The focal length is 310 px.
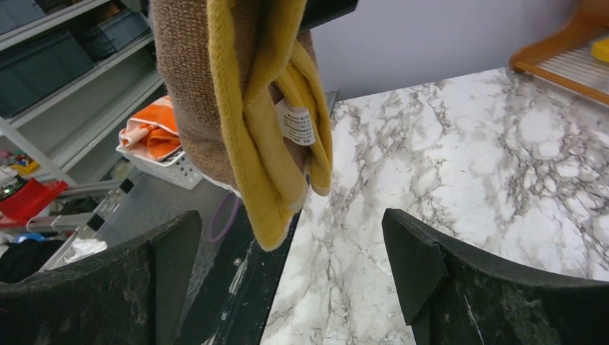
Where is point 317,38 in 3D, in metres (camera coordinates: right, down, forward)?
(0.022, -0.298, 0.679)

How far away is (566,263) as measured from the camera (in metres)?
0.308

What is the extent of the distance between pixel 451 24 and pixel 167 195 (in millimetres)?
688

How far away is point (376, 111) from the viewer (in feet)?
2.082

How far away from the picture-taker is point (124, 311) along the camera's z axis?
0.083 metres

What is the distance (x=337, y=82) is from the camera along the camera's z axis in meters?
0.741

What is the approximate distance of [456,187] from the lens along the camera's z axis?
0.425m

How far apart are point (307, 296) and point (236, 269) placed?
0.415 feet

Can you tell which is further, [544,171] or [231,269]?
[231,269]

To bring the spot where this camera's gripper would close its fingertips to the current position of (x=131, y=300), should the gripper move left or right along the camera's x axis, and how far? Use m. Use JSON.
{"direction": "left", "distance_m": 0.042}

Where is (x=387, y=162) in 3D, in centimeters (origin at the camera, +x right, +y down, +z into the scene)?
(13.3, -2.1, 51.5)

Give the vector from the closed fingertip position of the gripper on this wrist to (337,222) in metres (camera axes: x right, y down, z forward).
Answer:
(0.051, 0.052, 0.309)

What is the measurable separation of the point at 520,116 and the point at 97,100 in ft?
8.483

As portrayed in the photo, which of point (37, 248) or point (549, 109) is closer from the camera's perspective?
point (549, 109)

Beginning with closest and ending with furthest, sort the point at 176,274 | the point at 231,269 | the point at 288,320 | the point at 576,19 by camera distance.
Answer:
1. the point at 176,274
2. the point at 288,320
3. the point at 231,269
4. the point at 576,19

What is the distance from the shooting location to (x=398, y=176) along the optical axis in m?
0.481

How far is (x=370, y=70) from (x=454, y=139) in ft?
0.943

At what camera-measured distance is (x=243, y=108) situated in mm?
91

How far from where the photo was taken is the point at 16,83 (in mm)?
1584

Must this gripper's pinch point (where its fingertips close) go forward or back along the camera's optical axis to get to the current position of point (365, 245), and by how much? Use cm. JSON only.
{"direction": "forward", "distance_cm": 26.4}

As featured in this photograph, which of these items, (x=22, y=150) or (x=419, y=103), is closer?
(x=419, y=103)

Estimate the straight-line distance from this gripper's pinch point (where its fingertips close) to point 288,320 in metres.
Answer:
0.275

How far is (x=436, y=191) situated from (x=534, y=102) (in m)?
0.233

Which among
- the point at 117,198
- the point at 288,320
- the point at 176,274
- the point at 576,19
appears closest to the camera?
the point at 176,274

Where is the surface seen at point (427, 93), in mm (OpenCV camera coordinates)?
(240, -161, 616)

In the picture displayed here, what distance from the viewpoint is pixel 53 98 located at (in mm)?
1692

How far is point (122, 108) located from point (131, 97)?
175mm
